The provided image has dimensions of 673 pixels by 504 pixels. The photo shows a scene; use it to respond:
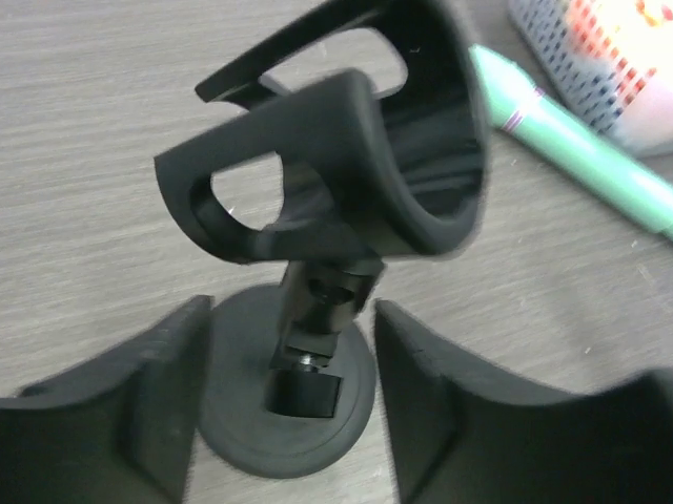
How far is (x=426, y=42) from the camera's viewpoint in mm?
75

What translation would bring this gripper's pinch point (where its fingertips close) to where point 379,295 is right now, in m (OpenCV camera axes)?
(0.042, 0.010, 0.155)

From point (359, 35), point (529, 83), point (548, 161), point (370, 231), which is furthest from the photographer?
point (359, 35)

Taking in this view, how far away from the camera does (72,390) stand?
72 mm

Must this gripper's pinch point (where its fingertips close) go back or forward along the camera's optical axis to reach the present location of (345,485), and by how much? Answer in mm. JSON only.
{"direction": "forward", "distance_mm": 102}

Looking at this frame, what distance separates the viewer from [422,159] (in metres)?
0.077

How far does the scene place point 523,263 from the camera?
0.335 m

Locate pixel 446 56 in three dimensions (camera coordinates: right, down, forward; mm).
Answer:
(17, -31, 74)

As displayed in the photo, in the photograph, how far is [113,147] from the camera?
31.3cm

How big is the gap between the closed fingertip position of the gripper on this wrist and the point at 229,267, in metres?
0.154

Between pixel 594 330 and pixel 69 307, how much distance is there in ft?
1.125

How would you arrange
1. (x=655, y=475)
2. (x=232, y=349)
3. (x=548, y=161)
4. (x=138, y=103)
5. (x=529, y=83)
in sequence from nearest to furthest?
(x=655, y=475)
(x=232, y=349)
(x=138, y=103)
(x=529, y=83)
(x=548, y=161)

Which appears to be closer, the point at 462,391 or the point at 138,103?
the point at 462,391

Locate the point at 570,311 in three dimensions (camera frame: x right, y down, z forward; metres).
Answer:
(0.160, 0.041, 0.325)

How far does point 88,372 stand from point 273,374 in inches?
2.27

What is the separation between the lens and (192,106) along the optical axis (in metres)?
0.341

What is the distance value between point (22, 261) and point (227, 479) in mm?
183

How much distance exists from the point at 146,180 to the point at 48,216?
6.7 cm

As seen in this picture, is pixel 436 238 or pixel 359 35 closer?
pixel 436 238

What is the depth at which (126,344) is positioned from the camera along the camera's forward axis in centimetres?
9.9

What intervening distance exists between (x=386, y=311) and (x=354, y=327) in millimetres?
150

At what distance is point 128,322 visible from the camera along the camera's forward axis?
265mm

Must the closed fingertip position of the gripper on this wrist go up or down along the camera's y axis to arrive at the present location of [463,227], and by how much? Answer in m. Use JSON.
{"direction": "up", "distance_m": 0.022}

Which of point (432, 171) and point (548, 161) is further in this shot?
point (548, 161)

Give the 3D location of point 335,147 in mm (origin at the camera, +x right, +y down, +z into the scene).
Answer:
(0, -13, 57)

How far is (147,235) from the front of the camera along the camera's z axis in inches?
11.42

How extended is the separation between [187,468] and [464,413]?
0.082 m
